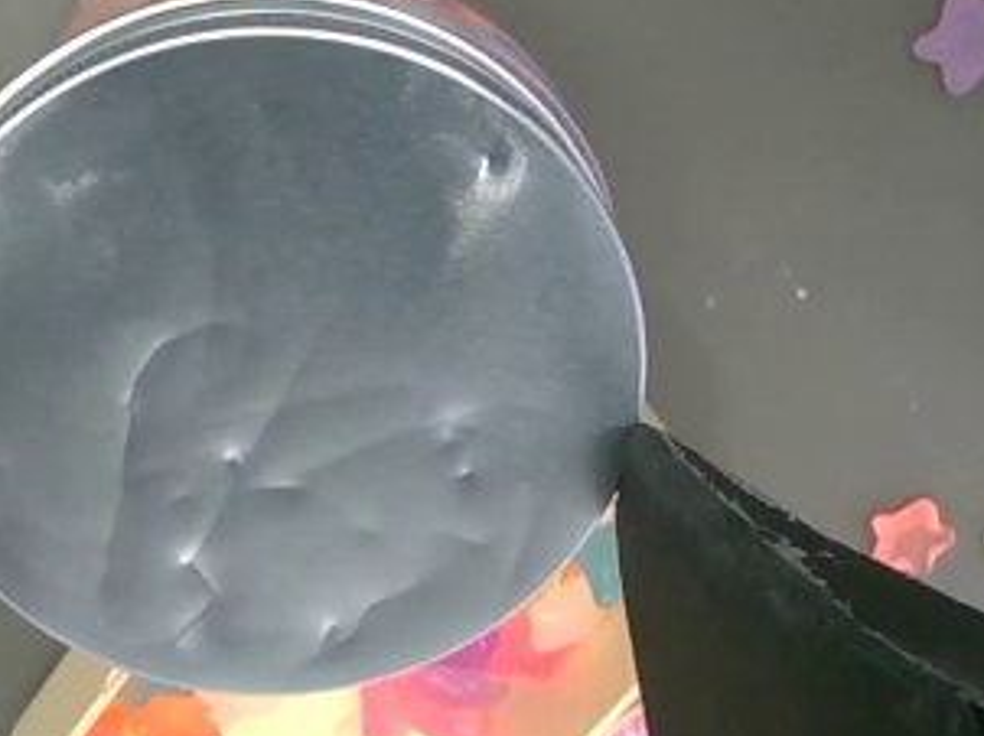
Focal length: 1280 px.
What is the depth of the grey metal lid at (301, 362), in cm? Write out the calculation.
True span ≈ 8.5 cm
Endpoints: (7, 87), (540, 586)
Apparent span = √((540 − 7)² + (586 − 87)²) = 730 px
Distance = focal length × true span / apparent span = 1280 × 8.5 / 730 = 14.9 cm
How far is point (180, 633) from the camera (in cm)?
15.7
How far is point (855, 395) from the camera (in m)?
0.301
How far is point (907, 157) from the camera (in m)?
0.276
